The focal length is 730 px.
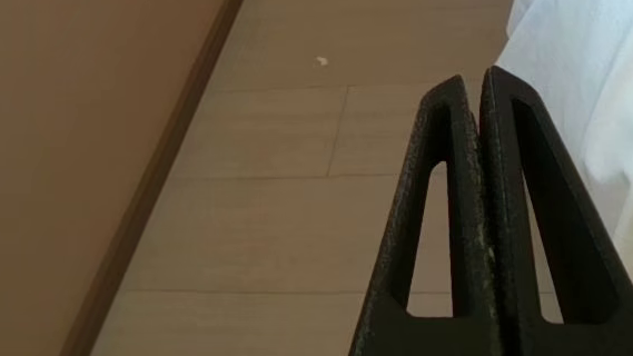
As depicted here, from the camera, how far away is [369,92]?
3.912ft

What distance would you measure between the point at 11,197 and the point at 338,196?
42.2 cm

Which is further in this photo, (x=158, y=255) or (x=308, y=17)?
(x=308, y=17)

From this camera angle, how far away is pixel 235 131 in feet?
3.965

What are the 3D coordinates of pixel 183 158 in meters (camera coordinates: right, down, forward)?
(-0.206, -0.034, 1.193)

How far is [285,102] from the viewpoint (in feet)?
4.022

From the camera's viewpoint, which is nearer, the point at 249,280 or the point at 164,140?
the point at 249,280

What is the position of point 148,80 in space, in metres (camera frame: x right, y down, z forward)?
(-0.253, -0.153, 1.150)

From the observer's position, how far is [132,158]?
110.3cm

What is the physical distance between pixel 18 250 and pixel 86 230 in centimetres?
12.4

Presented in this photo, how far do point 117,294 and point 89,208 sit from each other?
0.128 metres

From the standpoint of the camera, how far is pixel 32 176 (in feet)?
2.994

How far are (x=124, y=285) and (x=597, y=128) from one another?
78.7 cm

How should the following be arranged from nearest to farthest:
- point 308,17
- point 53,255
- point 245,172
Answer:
point 53,255, point 245,172, point 308,17

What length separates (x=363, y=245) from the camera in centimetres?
99.9

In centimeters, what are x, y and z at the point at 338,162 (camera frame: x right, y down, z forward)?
(3.9, -2.5, 110.7)

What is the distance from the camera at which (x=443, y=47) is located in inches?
48.14

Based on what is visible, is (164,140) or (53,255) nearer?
(53,255)

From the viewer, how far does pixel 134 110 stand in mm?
1111

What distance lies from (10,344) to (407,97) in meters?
0.653

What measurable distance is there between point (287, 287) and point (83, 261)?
268 millimetres

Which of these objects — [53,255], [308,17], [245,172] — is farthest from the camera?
[308,17]

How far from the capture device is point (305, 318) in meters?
0.943
